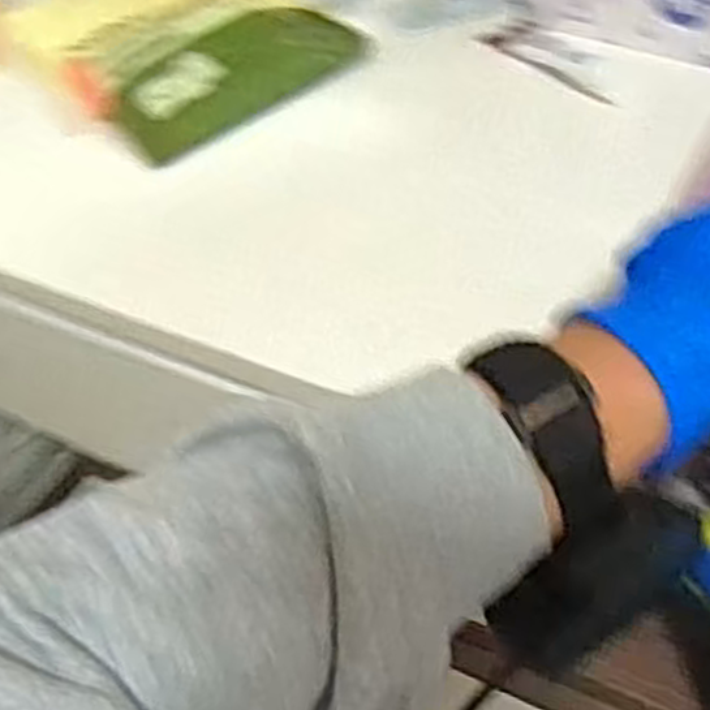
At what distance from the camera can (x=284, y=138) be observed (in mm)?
571

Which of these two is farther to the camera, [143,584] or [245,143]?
[245,143]

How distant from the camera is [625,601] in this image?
0.319m

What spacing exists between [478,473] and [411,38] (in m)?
0.394

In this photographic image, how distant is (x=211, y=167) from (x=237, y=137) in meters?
0.024

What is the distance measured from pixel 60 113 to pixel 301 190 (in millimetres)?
153

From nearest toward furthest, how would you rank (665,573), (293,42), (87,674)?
(87,674), (665,573), (293,42)

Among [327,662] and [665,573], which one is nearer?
[327,662]

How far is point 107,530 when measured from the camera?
263 millimetres

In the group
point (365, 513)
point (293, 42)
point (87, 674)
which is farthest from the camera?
point (293, 42)

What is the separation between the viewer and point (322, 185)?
1.809 feet

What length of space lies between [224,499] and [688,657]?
30.1 centimetres

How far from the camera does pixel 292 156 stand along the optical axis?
56.3 centimetres

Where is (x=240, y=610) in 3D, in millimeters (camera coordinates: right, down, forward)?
(-27, 62, 257)

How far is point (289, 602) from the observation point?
0.875 ft

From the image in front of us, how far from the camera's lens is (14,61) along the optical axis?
64.7cm

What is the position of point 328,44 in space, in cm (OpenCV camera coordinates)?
(-1.5, -18.2, 61.2)

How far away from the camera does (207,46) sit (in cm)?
61.3

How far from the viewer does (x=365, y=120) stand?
0.571m

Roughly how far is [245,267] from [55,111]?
0.161 meters

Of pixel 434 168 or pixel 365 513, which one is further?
pixel 434 168

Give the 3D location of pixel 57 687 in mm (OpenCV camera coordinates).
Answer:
(-64, 72, 235)
